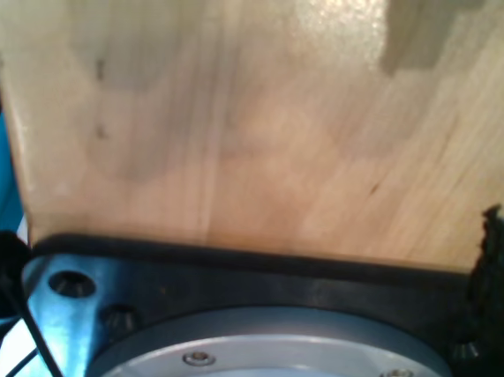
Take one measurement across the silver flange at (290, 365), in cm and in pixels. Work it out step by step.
Physical size ~ 9.8 cm
Edge pixels: (95, 365), (446, 365)
Size in pixels = 446 - 95 = 351 px
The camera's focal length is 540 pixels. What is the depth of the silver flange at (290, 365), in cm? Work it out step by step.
Depth = focal length * physical size / size in pixels = 540 * 9.8 / 351 = 15.1 cm
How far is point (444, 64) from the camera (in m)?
0.098
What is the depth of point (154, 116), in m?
0.107
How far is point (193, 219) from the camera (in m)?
0.128
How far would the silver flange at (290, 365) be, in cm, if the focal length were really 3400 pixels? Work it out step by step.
Depth = focal length * physical size / size in pixels = 3400 * 9.8 / 351 = 94.9 cm
